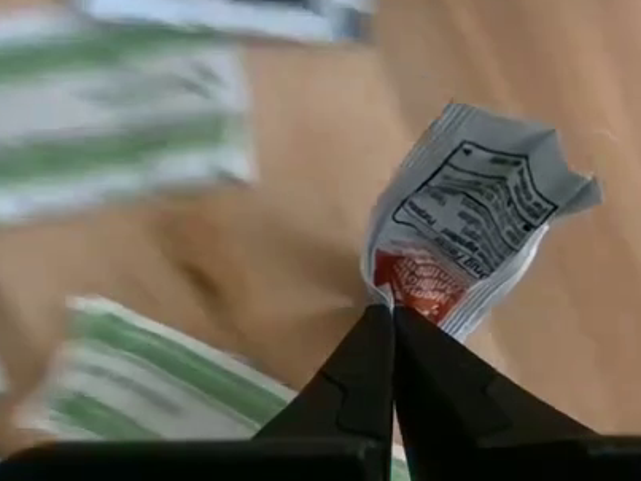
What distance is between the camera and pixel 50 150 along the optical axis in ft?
0.326

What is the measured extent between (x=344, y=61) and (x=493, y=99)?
30mm

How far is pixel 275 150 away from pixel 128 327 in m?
0.046

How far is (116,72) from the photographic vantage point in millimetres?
98

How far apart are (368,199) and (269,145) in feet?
0.072

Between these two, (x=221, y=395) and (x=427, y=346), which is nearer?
(x=427, y=346)

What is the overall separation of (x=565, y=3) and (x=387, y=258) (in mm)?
61

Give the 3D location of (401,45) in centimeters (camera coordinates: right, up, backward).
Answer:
(1.6, 3.7, -9.8)

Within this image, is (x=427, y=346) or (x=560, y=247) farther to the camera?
(x=560, y=247)

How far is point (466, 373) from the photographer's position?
73 mm

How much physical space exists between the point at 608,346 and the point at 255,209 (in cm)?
8.1

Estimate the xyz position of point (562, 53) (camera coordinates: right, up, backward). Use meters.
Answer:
(0.048, 0.037, -0.098)

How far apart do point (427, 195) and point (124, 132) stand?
0.059 metres

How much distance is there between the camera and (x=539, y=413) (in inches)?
2.42

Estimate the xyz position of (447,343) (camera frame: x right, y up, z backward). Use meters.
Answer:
(0.021, -0.017, -0.084)

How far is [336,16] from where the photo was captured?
0.097m

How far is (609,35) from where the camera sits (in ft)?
0.322

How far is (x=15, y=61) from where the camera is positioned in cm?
9.7

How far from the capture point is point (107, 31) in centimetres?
9.6

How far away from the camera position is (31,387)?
0.352 ft
